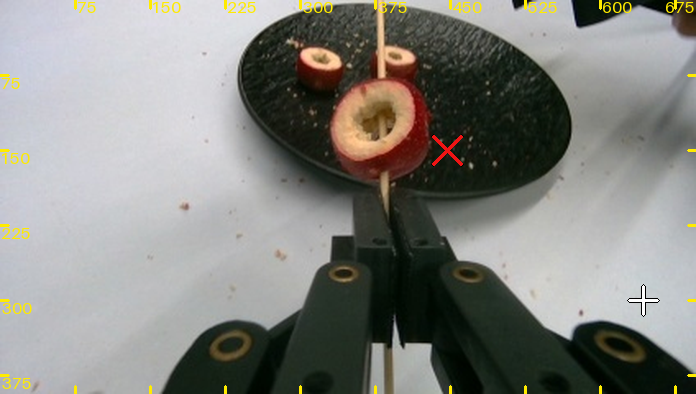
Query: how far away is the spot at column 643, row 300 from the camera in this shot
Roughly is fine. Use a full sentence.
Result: The distance from the camera to the spot at column 643, row 300 is 16 cm.
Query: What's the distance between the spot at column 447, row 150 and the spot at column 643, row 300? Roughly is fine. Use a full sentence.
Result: A string stretched from the spot at column 447, row 150 to the spot at column 643, row 300 would measure 12 cm.
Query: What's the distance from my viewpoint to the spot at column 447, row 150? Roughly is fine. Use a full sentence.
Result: The depth at the spot at column 447, row 150 is 20 cm.
